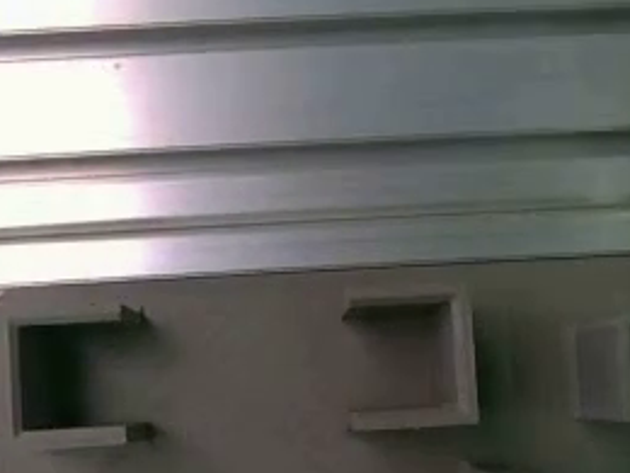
<question>Find the depth of point x=112, y=158. I need it in centimetres.</question>
<answer>30.7 centimeters</answer>
<question>If you measured straight from point x=139, y=105 to point x=112, y=158 with a ruler, what would you get (centimetres)?</question>
<answer>1.9 centimeters</answer>
<question>Report the depth value at point x=568, y=180. I need it in centimetres.</question>
<answer>31.1 centimeters</answer>
<question>More than 13 centimeters between the camera and point x=209, y=3?</question>
<answer>Yes</answer>
<question>If you stretched a string from point x=420, y=466 straight to point x=556, y=76, how long would it be (centimetres)?</question>
<answer>13.1 centimeters</answer>
<question>What's the z-distance of point x=556, y=76 from the camera (centimetres)?</question>
<answer>31.6 centimeters</answer>
<question>Range to point x=139, y=105 (centimetres)?</question>
<answer>30.9 centimeters</answer>
<question>Measure how far point x=568, y=180 and point x=209, y=3 are from each other. I need it in centimetres.</question>
<answer>12.7 centimeters</answer>
